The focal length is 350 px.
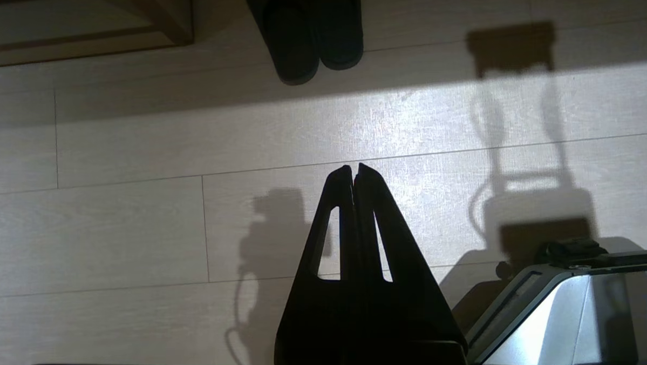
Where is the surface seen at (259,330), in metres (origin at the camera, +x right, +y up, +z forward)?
(-0.114, -0.262, 0.619)

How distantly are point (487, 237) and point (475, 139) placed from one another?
0.557 feet

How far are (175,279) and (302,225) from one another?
0.254 m

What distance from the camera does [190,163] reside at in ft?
2.124

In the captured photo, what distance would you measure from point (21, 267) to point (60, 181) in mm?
181

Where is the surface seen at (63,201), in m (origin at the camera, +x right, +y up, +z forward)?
(-0.495, -0.037, 0.661)

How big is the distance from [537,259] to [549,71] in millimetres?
323

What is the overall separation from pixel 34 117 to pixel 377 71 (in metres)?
0.661

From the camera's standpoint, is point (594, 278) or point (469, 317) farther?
point (469, 317)

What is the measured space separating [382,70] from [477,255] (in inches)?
14.26

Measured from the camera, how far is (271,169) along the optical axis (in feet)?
2.085

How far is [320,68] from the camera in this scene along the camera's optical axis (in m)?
0.640

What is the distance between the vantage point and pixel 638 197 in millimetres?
583

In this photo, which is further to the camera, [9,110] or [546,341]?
[9,110]

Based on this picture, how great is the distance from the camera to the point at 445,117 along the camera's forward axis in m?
0.616

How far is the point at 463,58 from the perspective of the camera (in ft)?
2.035

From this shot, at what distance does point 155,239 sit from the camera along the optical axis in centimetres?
64.4

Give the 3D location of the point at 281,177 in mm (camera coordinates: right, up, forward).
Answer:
(-75, 9, 633)

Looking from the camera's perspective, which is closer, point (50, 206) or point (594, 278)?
point (594, 278)

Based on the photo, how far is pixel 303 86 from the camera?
64.0cm

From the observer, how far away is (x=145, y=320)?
63.6cm
